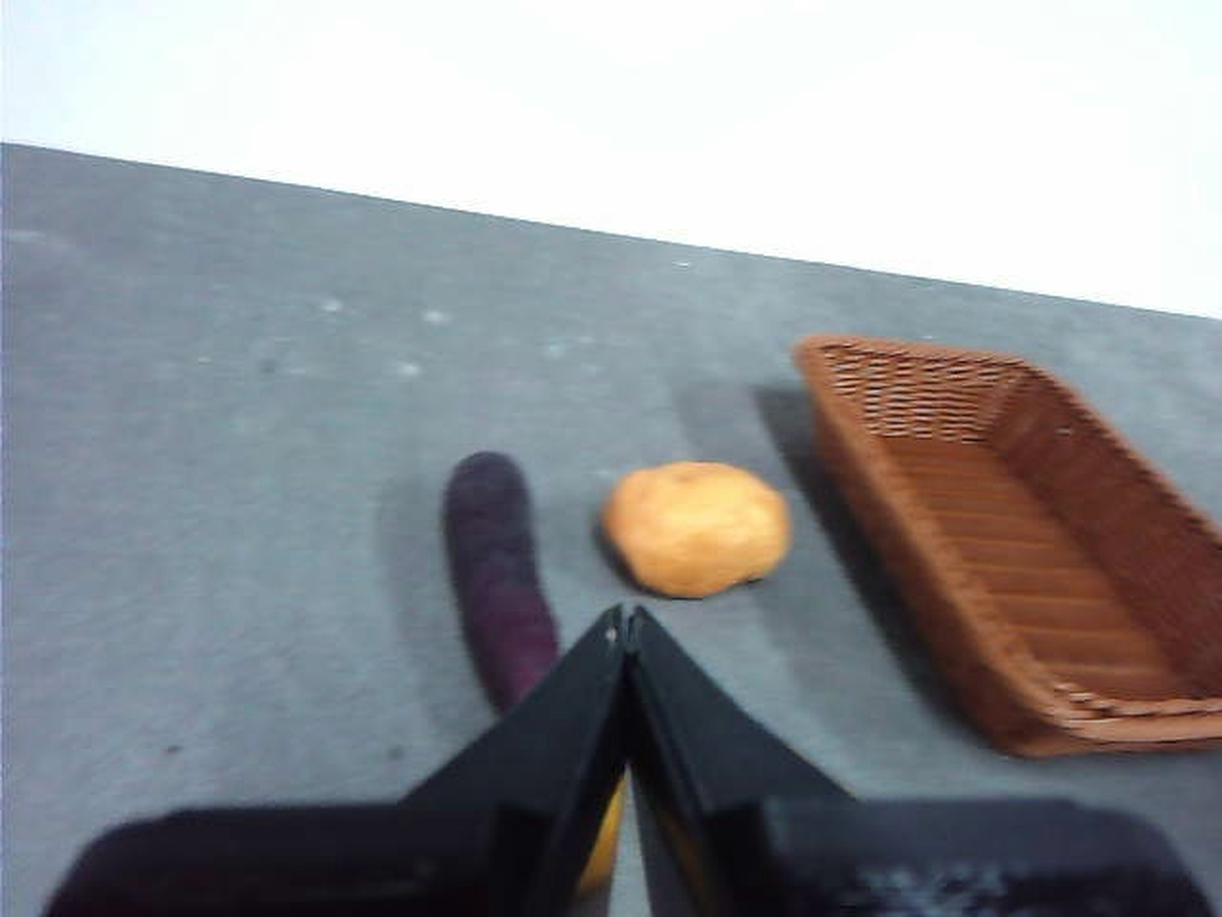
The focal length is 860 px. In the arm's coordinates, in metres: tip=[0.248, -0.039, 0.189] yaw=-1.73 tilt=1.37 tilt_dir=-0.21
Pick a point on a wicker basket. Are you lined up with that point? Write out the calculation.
Wicker basket: pixel (1058, 574)
Where the gripper would land if lowered straight down: below the picture
Error right in the picture ~ 0.291 m
Error up in the picture ~ 0.286 m
Picture right, in the arm's axes = (cos(yaw), sin(yaw)) = (cos(-1.73), sin(-1.73)) = (-0.159, -0.987)
Picture up, in the arm's axes = (-sin(yaw), cos(yaw)) = (0.987, -0.159)
Move = error right * picture right + error up * picture up = 0.291 * (-0.159, -0.987) + 0.286 * (0.987, -0.159) = (0.236, -0.333) m
Target = tip + move = (0.248, -0.039) + (0.236, -0.333) = (0.484, -0.372) m
Distance to move = sqrt(0.236**2 + (-0.333)**2) = 0.408 m
Lined up (within 0.02 m)? 0.408 >= 0.02, so no
